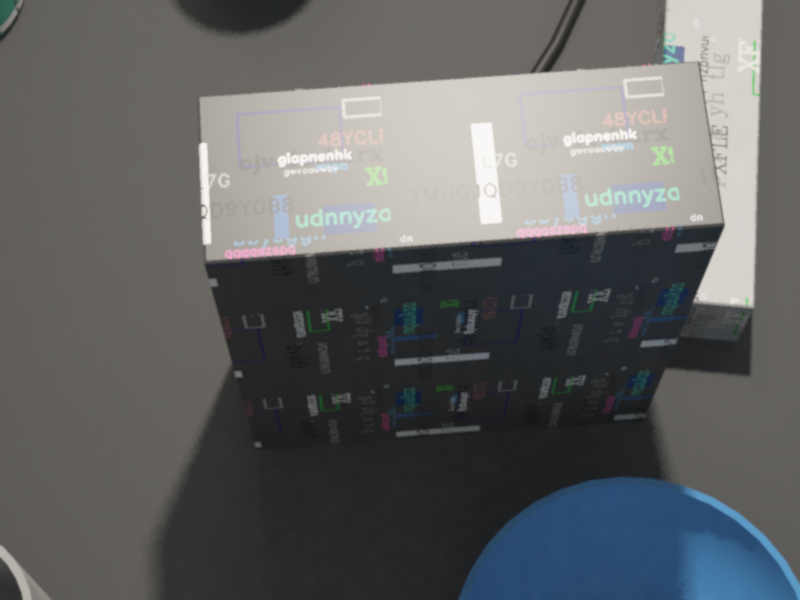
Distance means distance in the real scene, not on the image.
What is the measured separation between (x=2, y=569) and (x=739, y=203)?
342mm

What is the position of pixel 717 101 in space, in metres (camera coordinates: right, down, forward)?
(0.139, -0.087, 0.780)

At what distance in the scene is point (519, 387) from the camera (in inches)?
28.09

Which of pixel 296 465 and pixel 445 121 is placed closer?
pixel 445 121

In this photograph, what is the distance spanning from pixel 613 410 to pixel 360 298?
0.184 metres

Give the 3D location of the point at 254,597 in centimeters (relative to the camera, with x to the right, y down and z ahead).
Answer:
(-6.1, 12.4, 74.5)

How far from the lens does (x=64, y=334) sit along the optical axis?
787mm

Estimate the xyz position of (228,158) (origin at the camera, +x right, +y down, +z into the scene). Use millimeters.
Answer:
(-56, -46, 582)

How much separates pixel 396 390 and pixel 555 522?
3.44 inches

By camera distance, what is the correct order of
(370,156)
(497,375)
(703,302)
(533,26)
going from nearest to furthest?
(370,156) → (497,375) → (703,302) → (533,26)

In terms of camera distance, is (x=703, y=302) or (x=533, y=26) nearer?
(x=703, y=302)

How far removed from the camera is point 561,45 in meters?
0.832

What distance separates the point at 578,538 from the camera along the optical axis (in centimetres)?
73.5

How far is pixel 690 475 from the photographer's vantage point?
2.503 feet

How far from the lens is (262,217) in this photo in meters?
0.574

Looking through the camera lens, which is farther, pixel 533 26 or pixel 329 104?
pixel 533 26

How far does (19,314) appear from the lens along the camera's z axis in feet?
2.594

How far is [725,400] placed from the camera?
77.5 centimetres

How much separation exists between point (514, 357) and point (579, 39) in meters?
0.220

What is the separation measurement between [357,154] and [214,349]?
224mm

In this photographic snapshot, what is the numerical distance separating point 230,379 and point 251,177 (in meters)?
0.215

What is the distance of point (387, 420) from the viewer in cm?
74.1

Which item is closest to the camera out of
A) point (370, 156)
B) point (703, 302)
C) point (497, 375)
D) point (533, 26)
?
point (370, 156)
